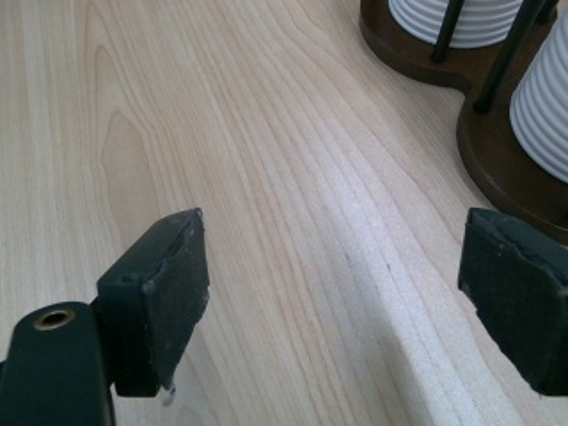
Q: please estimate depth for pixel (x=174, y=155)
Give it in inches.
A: 7.9 in
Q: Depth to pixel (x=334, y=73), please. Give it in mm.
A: 214 mm
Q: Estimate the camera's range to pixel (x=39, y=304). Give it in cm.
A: 17.1 cm
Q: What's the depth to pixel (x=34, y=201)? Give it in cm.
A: 19.7 cm
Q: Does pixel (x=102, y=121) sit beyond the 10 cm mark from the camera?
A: Yes
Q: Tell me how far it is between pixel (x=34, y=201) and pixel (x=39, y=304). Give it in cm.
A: 5.5 cm
